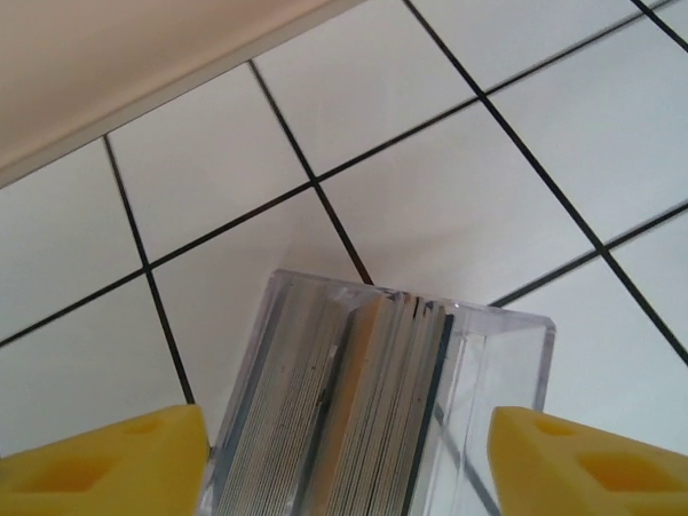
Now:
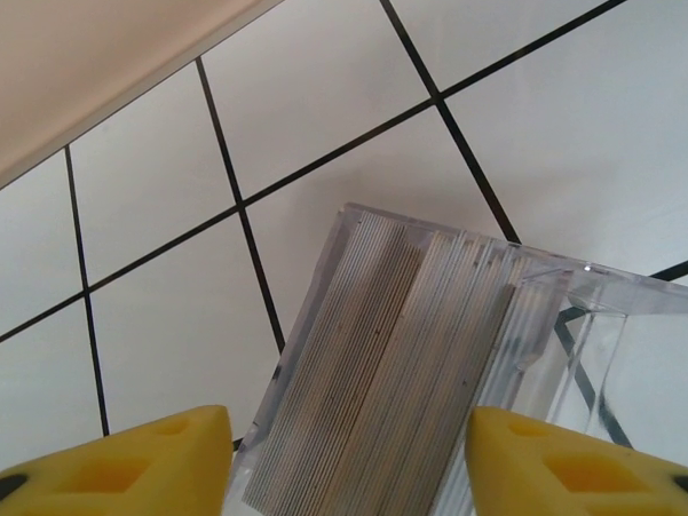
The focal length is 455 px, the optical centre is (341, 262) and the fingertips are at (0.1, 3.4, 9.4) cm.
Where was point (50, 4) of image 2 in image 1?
out of view
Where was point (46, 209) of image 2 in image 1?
out of view
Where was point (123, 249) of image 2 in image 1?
[25, 311]
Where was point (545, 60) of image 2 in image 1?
[411, 149]
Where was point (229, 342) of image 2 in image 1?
[137, 395]
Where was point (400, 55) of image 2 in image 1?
[284, 144]
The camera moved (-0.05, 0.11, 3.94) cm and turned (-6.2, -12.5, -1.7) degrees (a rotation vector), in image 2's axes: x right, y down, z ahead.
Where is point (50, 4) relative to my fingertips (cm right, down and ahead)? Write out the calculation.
Match in image 1: out of view, so can't triangulate
Estimated depth ≈ 22.6 cm
Right of the camera ≈ -14.6 cm
Down from the camera ≈ -13.0 cm
From the fingertips = (right, down, depth) − fingertips = (-14.6, -13.0, 22.6) − (0.1, 3.4, 9.4) = (-14.7, -16.4, 13.2) cm
If I closed now, would that point be between the fingertips? no
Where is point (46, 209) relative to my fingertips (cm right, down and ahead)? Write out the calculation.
Match in image 1: out of view, so can't triangulate
Estimated depth ≈ 26.5 cm
Right of the camera ≈ -17.4 cm
Down from the camera ≈ -3.1 cm
From the fingertips = (right, down, depth) − fingertips = (-17.4, -3.1, 26.5) − (0.1, 3.4, 9.4) = (-17.5, -6.5, 17.1) cm
If I closed now, would that point be between the fingertips? no
